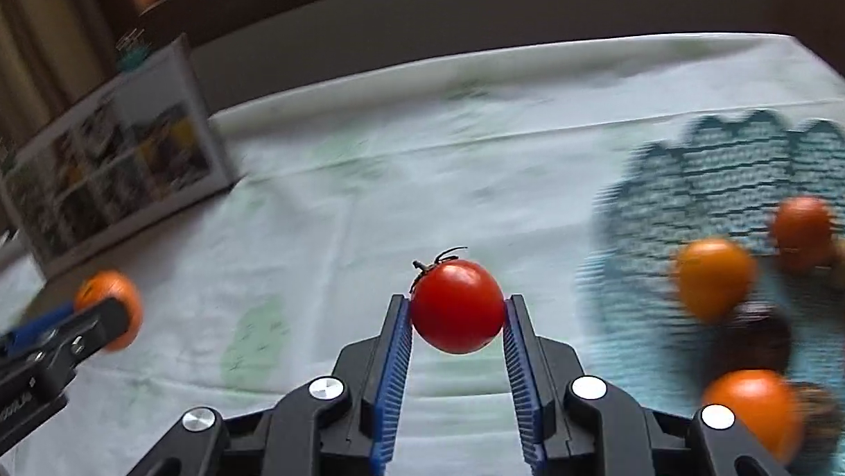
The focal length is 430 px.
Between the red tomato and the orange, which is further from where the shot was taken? orange
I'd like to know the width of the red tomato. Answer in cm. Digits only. 3
